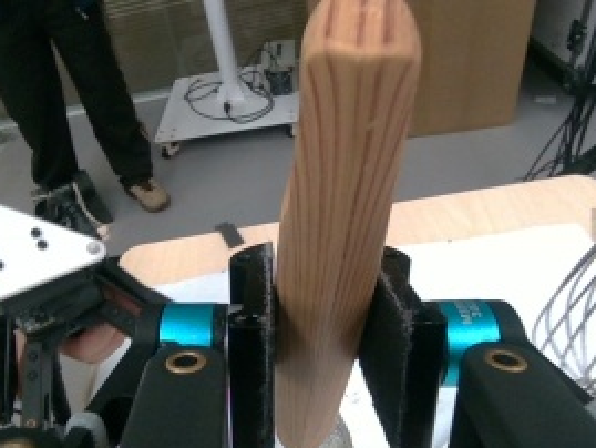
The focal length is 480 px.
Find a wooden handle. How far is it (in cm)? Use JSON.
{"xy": [362, 52], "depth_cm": 5.8}
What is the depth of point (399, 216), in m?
0.573
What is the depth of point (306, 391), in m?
0.106
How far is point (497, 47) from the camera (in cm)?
163.2
